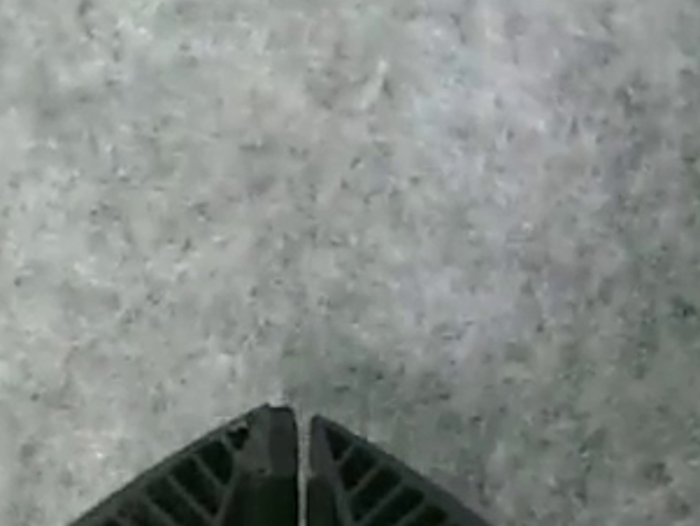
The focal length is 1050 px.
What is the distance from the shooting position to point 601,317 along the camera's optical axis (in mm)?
143

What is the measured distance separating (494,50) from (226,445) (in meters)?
0.065

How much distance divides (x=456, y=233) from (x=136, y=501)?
0.057 m

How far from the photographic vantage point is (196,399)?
138 millimetres

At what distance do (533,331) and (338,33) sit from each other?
49 millimetres

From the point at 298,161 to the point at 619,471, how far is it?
0.198 feet

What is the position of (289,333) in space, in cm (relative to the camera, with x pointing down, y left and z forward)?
(0.9, 0.8, 14.0)

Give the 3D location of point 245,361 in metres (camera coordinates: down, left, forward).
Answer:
(0.013, 0.014, 0.139)

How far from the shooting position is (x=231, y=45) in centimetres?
14.2

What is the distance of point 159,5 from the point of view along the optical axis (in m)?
0.142

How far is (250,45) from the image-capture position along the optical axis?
5.62 inches

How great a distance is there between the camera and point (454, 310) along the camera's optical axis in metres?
0.141

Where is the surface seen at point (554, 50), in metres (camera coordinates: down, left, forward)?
(-0.030, -0.029, 0.146)

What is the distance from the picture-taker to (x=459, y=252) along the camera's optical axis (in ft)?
0.467

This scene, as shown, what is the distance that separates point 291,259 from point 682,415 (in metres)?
0.057

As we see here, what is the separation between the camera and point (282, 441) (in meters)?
0.127

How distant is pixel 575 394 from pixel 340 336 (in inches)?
1.30

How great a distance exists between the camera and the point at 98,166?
5.50 inches
